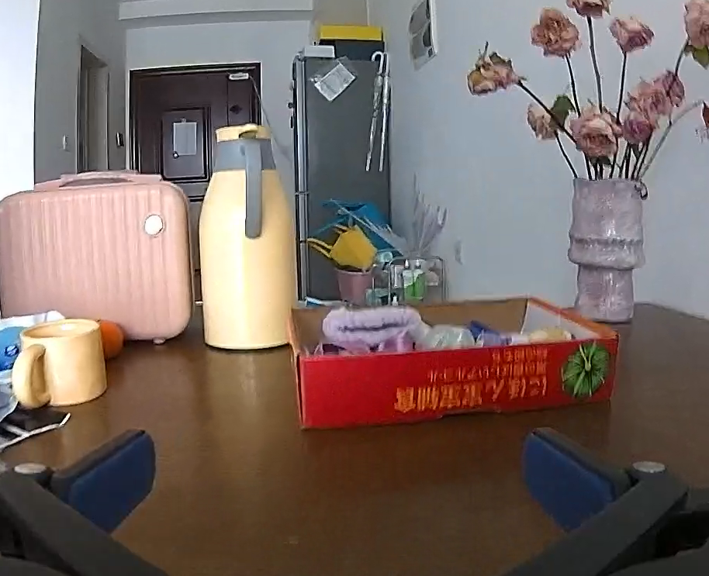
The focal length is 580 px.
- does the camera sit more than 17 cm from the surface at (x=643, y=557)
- No.
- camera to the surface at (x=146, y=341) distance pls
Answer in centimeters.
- 83.7 cm.
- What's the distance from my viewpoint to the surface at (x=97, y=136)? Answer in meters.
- 4.106 m.
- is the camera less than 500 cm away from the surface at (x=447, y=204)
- Yes.
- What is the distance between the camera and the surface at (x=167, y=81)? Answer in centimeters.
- 483.4 cm.
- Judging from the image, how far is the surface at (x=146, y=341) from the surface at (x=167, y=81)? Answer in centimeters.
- 465.8 cm.
